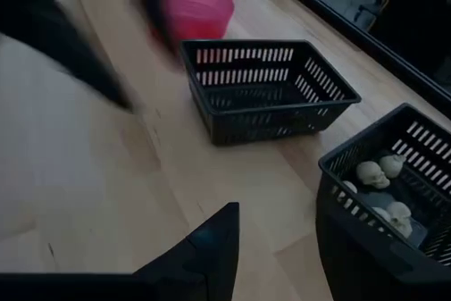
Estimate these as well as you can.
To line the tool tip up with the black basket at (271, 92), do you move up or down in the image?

Up

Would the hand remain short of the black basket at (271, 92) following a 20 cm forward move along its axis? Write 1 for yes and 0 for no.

1

